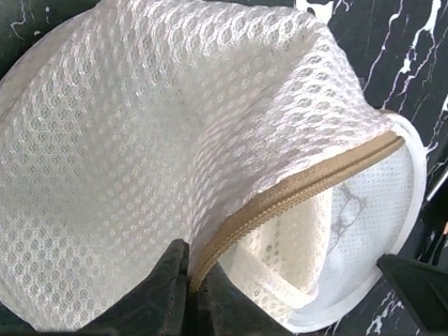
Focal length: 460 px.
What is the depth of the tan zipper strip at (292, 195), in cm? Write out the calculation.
Physical size ≈ 5.3 cm
Opposite edges: (201, 260), (380, 134)
Size in the image = sqrt((380 - 201)^2 + (260 - 134)^2) = 219 px
Depth = focal length * physical size / size in the image = 460 * 5.3 / 219 = 11.1 cm
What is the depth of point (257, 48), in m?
0.135
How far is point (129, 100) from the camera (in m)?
0.156
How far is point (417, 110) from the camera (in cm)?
31.5
